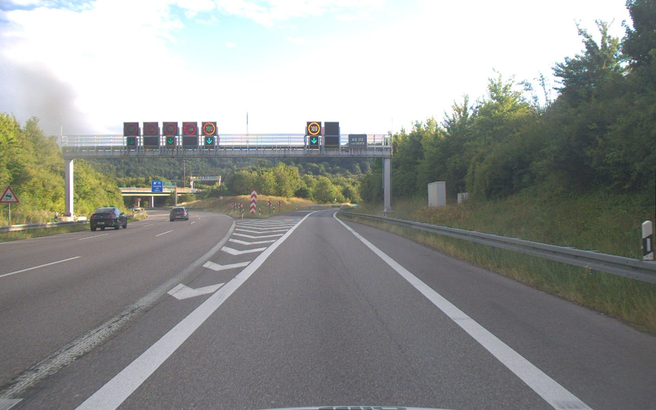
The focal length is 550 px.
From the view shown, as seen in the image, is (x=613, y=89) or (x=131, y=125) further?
(x=131, y=125)

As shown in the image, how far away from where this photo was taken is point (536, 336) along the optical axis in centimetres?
679

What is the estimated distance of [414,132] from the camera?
2831 inches

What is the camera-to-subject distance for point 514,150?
29.1 metres

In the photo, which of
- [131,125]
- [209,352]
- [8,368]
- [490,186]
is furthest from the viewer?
[131,125]

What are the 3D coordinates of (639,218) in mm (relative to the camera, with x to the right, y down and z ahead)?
(8751, 466, 15776)

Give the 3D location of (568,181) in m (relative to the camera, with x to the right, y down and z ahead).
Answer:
(10.16, -0.83, 23.82)

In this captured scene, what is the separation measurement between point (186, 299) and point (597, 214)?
14.1m

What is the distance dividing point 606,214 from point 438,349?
40.7ft

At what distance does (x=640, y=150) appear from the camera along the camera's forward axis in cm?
1559

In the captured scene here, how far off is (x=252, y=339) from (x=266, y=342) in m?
0.21

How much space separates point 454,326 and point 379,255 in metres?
10.5

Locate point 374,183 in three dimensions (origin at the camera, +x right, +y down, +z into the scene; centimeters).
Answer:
(599, -244, 7947)

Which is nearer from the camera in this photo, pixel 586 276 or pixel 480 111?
pixel 586 276

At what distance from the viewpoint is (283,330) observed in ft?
22.5

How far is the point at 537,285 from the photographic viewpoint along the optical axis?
10.9 meters

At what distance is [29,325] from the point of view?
6967 mm

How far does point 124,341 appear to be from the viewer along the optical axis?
6.19m

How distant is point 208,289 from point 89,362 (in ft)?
15.4

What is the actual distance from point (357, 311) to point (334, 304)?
597 mm

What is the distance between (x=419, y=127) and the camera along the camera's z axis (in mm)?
61105

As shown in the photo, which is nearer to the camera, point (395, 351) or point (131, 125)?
point (395, 351)

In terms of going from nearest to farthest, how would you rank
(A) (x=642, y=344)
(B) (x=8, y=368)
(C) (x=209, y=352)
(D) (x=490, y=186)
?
1. (B) (x=8, y=368)
2. (C) (x=209, y=352)
3. (A) (x=642, y=344)
4. (D) (x=490, y=186)
